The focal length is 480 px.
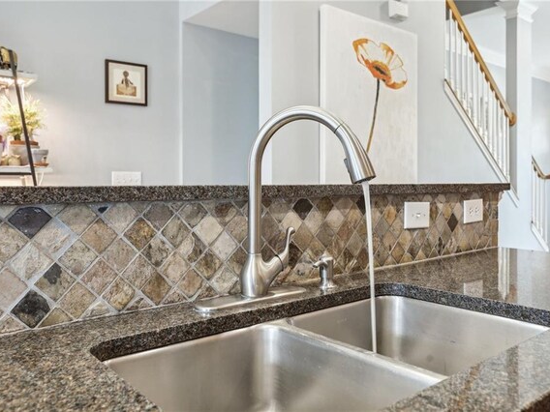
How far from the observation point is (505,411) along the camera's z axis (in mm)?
458

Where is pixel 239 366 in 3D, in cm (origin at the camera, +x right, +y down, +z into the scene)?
(-6, 27, 81)

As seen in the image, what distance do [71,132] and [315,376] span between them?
249cm

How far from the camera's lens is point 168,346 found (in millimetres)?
747

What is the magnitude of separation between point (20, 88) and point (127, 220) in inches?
86.0

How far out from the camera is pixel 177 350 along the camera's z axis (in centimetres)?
75

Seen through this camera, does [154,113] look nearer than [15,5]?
No

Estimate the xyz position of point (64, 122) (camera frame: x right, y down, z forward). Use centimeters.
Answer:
(-120, -48, 278)

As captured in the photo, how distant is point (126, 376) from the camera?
0.70 m

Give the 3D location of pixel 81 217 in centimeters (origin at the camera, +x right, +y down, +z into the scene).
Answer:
(-31, 2, 78)

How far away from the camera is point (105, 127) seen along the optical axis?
2926mm

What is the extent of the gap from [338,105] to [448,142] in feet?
4.21

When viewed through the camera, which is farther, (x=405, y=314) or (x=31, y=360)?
(x=405, y=314)

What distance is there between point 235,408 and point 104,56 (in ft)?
8.65

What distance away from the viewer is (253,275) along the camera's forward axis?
35.9 inches

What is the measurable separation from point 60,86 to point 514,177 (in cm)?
371

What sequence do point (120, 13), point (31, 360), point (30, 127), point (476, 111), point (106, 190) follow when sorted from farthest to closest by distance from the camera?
point (476, 111), point (120, 13), point (30, 127), point (106, 190), point (31, 360)

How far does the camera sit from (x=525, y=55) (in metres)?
4.40

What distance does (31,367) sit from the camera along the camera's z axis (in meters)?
0.61

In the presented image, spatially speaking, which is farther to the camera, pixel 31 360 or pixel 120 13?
pixel 120 13

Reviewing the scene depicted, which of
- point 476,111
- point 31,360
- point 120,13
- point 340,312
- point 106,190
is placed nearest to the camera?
point 31,360

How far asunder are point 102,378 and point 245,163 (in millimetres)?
3060

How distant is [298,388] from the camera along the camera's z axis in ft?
2.59
